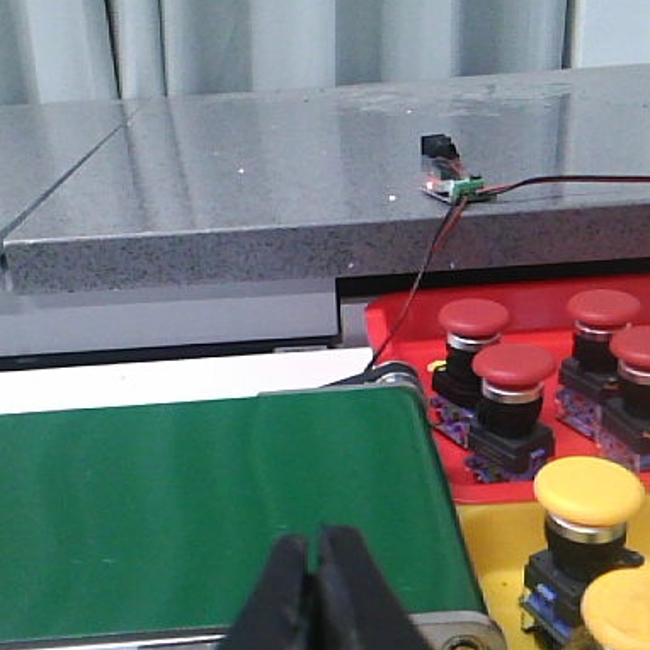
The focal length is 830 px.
Hey, how wide's the yellow button at (587, 490)? Reply in plain English.
The true width of the yellow button at (587, 490) is 3.7 centimetres.
Give me the depth of the yellow button at (587, 490). Reply in plain English.
In this image, the depth of the yellow button at (587, 490) is roughly 29.4 centimetres.
Camera-to-red cap at (644, 346) range? Reply in plain English.
The estimated depth of the red cap at (644, 346) from the camera is 39.2 centimetres.
